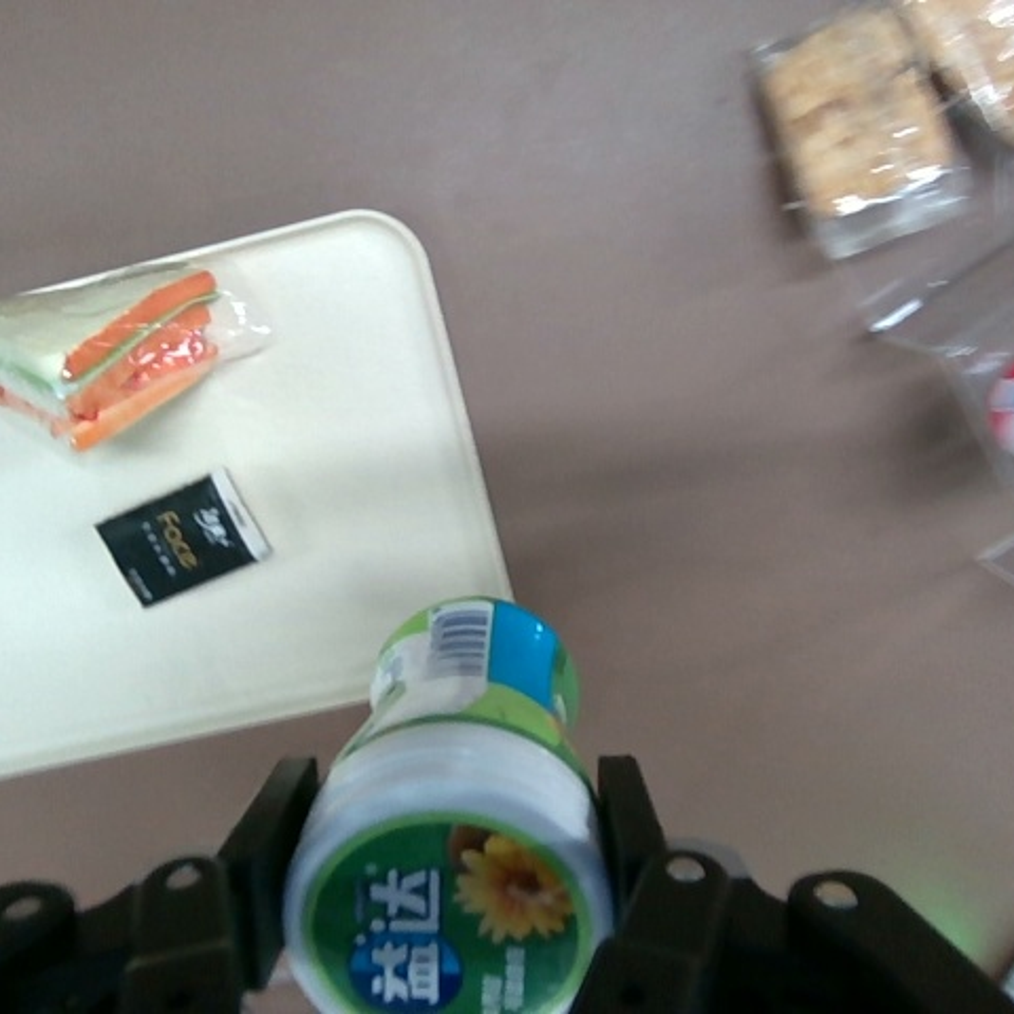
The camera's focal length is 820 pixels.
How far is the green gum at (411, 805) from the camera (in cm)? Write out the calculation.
Real size ≈ 4.4 cm
Edges: (313, 805), (594, 805)
Size in pixels = 594 - 313 = 281 px
Depth = focal length * real size / size in pixels = 820 * 4.4 / 281 = 12.8 cm
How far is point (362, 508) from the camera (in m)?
0.461
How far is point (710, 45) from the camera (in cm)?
39.8
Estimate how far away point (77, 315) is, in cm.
37.7
